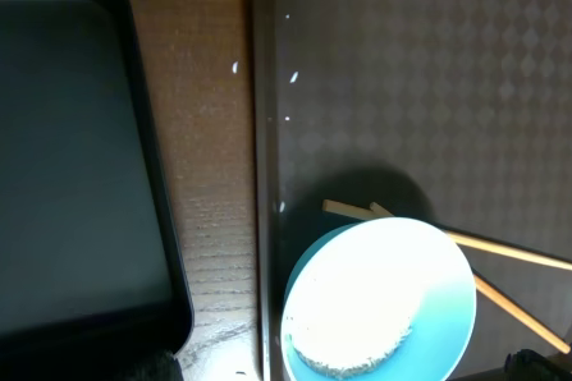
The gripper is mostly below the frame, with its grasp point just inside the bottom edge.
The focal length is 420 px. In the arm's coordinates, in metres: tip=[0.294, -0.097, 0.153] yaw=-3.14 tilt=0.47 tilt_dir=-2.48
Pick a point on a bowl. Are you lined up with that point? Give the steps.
Bowl: pixel (384, 262)
Going straight down, the gripper lands at: (235, 236)
Offset right in the image ≈ 0.093 m
Offset up in the image ≈ -0.020 m
Image right, in the arm's axes = (cos(yaw), sin(yaw)) = (cos(-3.14), sin(-3.14)) = (-1.000, -0.002)
Image up, in the arm's axes = (-sin(yaw), cos(yaw)) = (0.002, -1.000)
Move = offset right × image right + offset up × image up = 0.093 × (-1.000, -0.002) + (-0.020) × (0.002, -1.000) = (-0.093, 0.020) m
Goal = tip + move = (0.294, -0.097) + (-0.093, 0.020) = (0.201, -0.077) m
Length of the move = √((-0.093)² + 0.020²) = 0.095 m
Lined up (within 0.02 m)? 0.095 ≥ 0.02, so no
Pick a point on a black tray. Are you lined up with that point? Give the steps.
Black tray: pixel (60, 295)
Going straight down, the gripper lands at: (235, 236)
Offset right in the image ≈ -0.091 m
Offset up in the image ≈ -0.026 m
Image right, in the arm's axes = (cos(yaw), sin(yaw)) = (cos(-3.14), sin(-3.14)) = (-1.000, -0.002)
Image up, in the arm's axes = (-sin(yaw), cos(yaw)) = (0.002, -1.000)
Move = offset right × image right + offset up × image up = -0.091 × (-1.000, -0.002) + (-0.026) × (0.002, -1.000) = (0.091, 0.026) m
Goal = tip + move = (0.294, -0.097) + (0.091, 0.026) = (0.385, -0.071) m
Length of the move = √(0.091² + 0.026²) = 0.095 m
Lined up (within 0.02 m)? 0.095 ≥ 0.02, so no
